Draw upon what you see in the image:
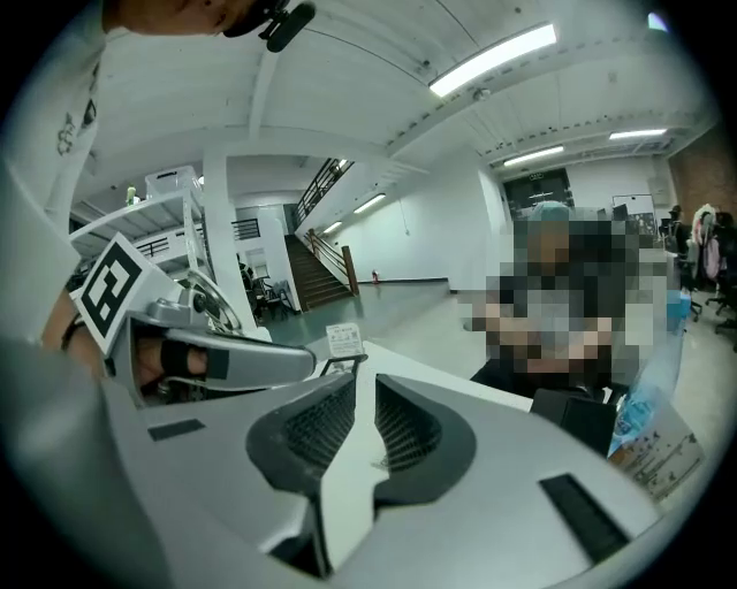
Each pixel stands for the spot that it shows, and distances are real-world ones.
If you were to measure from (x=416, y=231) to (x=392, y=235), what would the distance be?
30.02 inches

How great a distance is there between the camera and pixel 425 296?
3.36 metres

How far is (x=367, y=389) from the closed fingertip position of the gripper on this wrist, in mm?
353

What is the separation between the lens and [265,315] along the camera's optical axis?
12.752 feet

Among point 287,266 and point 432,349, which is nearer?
point 432,349

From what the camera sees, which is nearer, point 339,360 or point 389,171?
point 339,360

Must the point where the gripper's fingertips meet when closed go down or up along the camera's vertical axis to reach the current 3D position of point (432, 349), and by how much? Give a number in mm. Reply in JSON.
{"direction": "down", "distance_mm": 607}

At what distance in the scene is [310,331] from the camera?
2582 millimetres

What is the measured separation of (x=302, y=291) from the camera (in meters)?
3.85

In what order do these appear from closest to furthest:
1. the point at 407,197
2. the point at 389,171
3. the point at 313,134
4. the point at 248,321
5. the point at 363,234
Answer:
the point at 248,321 → the point at 313,134 → the point at 389,171 → the point at 407,197 → the point at 363,234

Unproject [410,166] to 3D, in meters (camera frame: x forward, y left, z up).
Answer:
(2.752, -0.822, 2.318)

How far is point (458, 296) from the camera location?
3346 mm

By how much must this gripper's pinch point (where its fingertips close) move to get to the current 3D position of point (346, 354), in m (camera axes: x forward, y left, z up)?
(0.463, 0.061, -0.163)

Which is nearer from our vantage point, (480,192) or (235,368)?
(235,368)

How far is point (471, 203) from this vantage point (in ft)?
8.97

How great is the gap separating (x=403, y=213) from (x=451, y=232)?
4.348 feet

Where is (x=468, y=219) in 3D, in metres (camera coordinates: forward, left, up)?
(2.883, -1.937, 1.375)

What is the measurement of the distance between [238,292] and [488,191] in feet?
14.06

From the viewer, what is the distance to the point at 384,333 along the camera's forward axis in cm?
245.4

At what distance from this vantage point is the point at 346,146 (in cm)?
200.6

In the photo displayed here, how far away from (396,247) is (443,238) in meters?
1.35

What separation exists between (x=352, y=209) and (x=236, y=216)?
15.626 feet

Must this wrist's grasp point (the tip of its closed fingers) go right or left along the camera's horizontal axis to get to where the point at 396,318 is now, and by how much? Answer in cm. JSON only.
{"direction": "right", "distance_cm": 50.1}

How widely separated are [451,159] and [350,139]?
2.04 meters

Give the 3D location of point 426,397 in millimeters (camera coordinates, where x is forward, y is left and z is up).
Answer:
(73, -29, -51)

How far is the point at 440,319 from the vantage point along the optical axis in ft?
8.32

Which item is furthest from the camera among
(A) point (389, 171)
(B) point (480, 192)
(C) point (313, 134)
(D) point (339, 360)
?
(A) point (389, 171)
